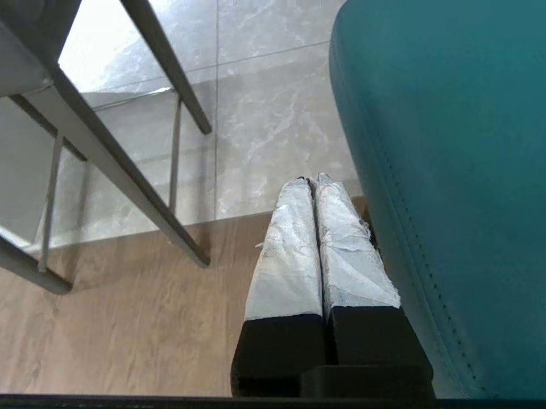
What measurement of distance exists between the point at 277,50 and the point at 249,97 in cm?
21.8

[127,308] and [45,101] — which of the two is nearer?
[45,101]

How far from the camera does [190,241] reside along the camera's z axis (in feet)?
2.49

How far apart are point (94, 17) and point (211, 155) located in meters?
1.03

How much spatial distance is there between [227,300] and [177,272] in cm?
14.5

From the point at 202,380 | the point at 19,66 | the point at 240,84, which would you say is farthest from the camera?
the point at 240,84

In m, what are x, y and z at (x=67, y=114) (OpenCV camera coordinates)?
(-0.251, -0.110, 0.454)

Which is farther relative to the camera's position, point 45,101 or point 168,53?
point 168,53

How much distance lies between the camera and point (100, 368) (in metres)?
0.77

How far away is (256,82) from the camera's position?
114.4cm

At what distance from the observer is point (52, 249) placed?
956 mm

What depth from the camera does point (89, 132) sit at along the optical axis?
0.48 metres

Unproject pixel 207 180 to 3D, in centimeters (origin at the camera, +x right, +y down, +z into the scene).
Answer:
(-17.3, -6.2, 97.7)

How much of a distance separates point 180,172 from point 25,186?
40.6 centimetres

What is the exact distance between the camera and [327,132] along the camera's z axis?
38.56 inches

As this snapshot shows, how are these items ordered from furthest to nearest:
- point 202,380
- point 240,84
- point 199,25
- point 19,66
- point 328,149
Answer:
1. point 199,25
2. point 240,84
3. point 328,149
4. point 202,380
5. point 19,66

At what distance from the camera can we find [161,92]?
118.5 cm

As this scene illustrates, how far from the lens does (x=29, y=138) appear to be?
1016 mm

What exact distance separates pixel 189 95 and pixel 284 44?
453mm

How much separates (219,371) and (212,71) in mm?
912

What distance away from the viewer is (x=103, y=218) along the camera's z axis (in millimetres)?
973

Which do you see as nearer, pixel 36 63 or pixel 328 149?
pixel 36 63

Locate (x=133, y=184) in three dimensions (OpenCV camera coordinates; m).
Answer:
(-0.217, -0.031, 0.578)
